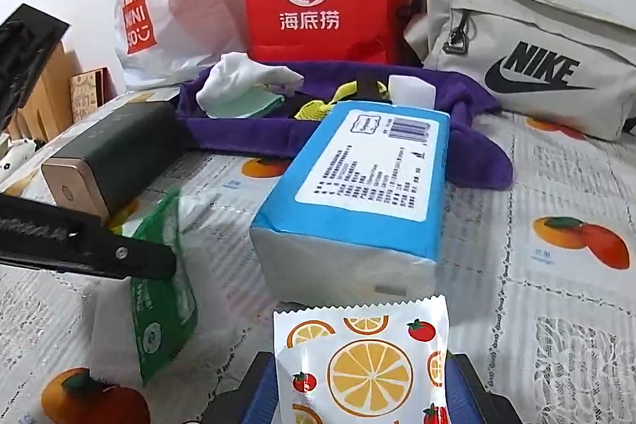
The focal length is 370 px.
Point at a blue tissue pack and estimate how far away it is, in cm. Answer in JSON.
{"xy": [346, 229], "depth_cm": 16.2}
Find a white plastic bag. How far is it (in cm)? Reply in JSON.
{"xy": [174, 19], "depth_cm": 39.6}
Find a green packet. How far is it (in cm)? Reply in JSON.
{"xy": [164, 304], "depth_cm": 17.4}
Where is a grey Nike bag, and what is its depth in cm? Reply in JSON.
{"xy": [555, 59], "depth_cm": 34.8}
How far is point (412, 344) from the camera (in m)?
0.12
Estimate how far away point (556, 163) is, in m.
0.33
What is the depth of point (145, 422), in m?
0.15
